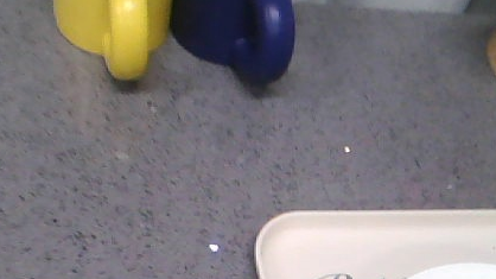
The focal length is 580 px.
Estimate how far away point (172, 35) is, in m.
0.461
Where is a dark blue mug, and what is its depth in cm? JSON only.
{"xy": [233, 19], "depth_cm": 41.7}
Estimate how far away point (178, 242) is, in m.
0.339
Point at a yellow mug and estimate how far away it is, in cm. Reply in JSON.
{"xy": [112, 11], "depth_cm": 37.3}
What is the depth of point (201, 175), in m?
0.377
